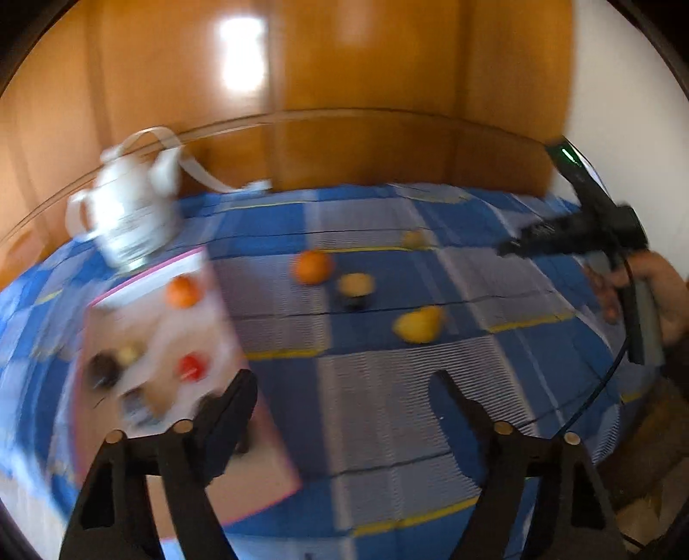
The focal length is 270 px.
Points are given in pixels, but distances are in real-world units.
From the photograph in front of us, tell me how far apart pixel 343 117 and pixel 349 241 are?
278 mm

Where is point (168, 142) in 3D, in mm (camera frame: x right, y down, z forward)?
(-354, -321, 377)

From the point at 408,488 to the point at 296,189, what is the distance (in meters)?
0.51

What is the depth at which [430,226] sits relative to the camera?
1.319 feet

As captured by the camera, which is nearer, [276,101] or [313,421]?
[313,421]

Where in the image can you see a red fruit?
(192, 366)

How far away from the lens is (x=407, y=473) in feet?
0.53

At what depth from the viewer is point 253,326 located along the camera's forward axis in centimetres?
25.6

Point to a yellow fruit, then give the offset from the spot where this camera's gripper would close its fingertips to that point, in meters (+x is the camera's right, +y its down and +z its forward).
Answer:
(420, 322), offset (0.071, -0.015, 0.106)

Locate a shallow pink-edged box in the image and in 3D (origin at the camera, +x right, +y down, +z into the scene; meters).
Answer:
(142,280), at (-0.261, -0.026, 0.272)

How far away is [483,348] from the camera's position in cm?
24.0

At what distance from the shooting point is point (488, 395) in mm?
202

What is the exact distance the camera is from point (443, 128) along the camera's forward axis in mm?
453

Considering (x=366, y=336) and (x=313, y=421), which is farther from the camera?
(x=366, y=336)

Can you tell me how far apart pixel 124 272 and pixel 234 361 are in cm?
30.4

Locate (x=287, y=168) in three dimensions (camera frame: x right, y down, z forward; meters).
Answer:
(-0.112, -0.269, 0.484)

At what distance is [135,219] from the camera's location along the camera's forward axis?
291mm

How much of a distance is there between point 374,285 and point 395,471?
0.20 metres

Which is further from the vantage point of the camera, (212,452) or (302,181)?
(302,181)

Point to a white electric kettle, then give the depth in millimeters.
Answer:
(128,215), 280 millimeters

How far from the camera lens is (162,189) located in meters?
0.32

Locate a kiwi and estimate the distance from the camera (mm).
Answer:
(414, 239), 350 mm
